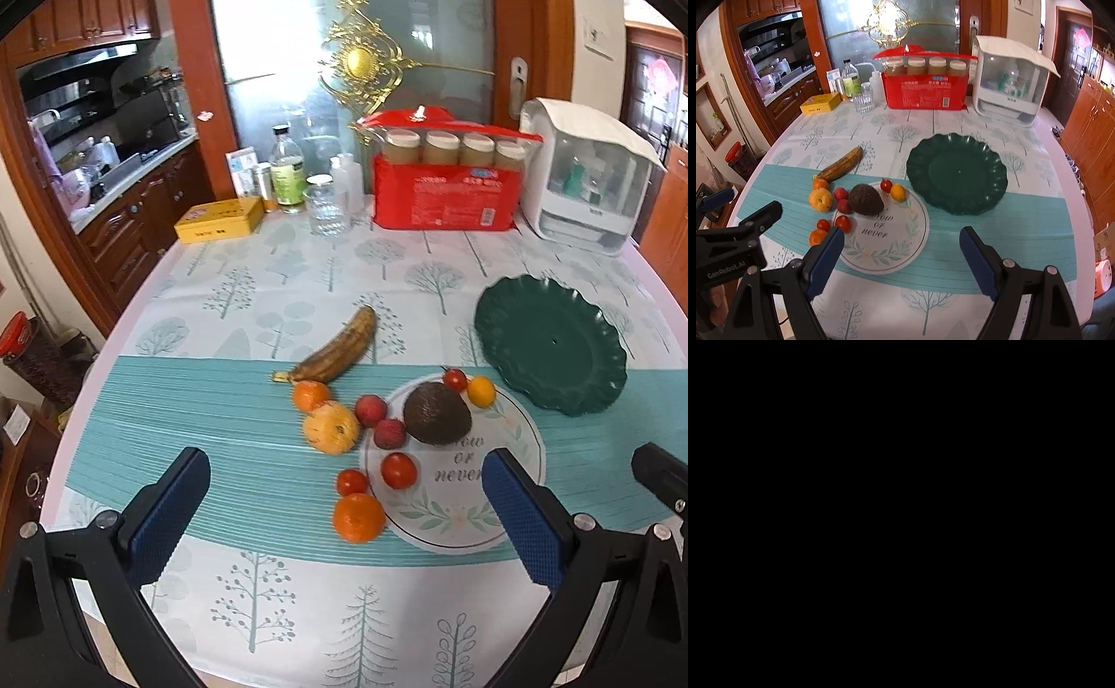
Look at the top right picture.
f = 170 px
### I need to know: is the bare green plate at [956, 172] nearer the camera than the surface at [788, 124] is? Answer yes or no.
Yes.

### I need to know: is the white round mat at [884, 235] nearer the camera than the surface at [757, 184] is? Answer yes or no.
Yes.

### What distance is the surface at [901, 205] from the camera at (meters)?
Maybe 0.350 m.

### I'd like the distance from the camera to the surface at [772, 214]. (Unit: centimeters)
Estimated at 11.1 cm.

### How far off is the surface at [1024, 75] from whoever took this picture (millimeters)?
Depth: 398 mm.

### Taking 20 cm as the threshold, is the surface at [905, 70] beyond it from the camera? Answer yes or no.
Yes.

